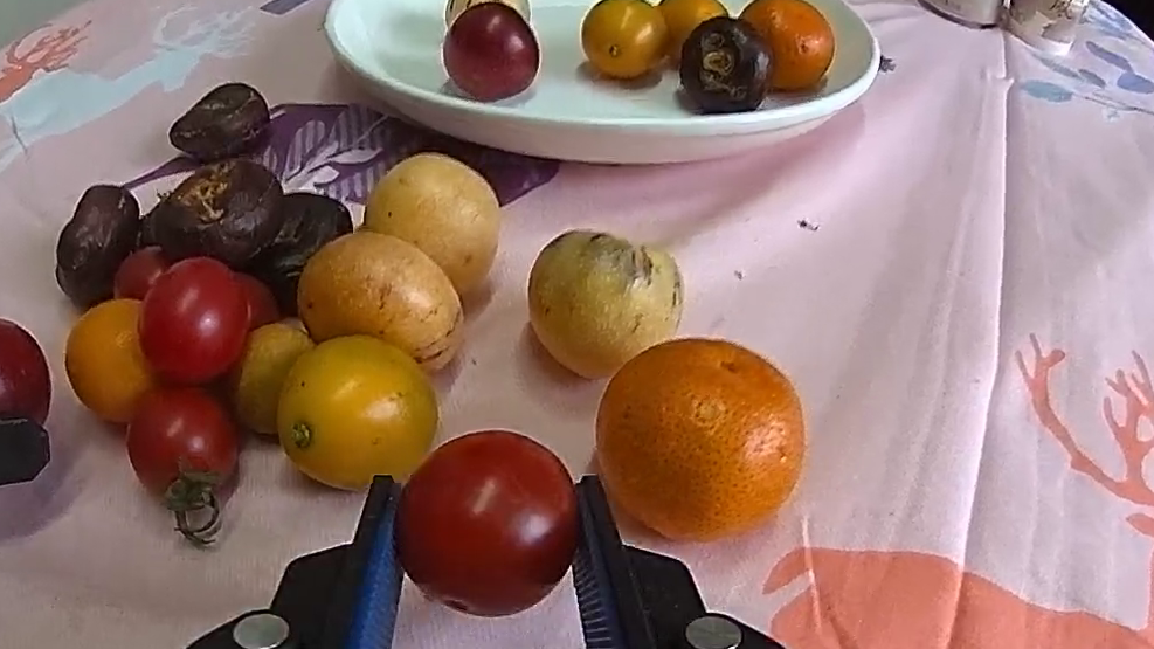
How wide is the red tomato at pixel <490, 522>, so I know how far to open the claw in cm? 2.9 cm
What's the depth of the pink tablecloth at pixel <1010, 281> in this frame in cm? 20.8 cm
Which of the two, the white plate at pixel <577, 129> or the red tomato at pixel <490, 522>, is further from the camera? The white plate
